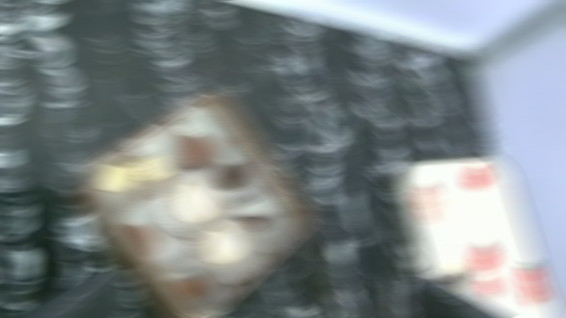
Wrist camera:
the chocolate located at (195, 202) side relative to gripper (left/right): Left
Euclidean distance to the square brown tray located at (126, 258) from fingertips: 41 cm
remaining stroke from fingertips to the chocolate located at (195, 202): 31 cm
